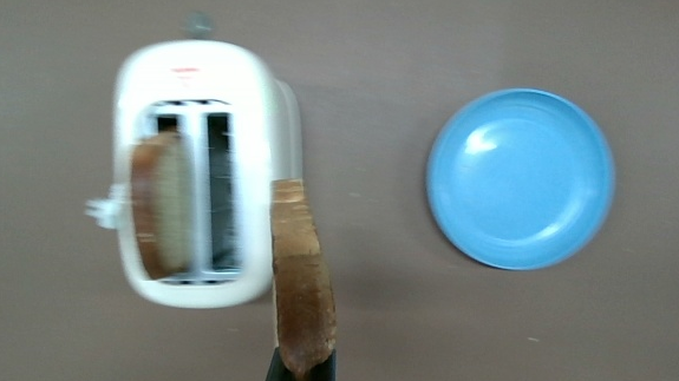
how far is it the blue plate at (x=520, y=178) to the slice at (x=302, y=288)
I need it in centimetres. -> Roughly 43.8 centimetres in a straight line.
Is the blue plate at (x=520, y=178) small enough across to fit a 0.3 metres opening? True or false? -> true
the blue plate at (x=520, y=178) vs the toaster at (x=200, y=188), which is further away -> The blue plate is further.
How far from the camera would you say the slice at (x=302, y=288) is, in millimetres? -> Its depth is about 140 millimetres.
